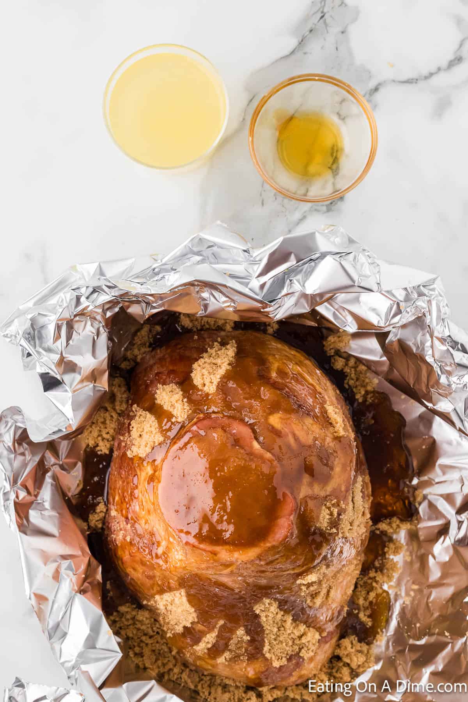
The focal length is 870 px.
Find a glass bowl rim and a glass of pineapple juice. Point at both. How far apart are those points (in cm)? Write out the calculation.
Glass bowl rim: at (320, 80), depth ≈ 62.1 cm
Glass of pineapple juice: at (166, 106), depth ≈ 62.2 cm
Gap in the image plane ≈ 11.2 cm
Depth gap = 62.2 - 62.1 = 0.1 cm
Straight-line distance = √(gap in the image plane² + depth gap²) = √(11.2² + 0.1²) = 11.2 cm
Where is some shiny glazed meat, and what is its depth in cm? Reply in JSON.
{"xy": [240, 508], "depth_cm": 50.3}
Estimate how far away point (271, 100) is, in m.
0.624
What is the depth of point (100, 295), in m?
0.548
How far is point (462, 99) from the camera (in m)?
0.647
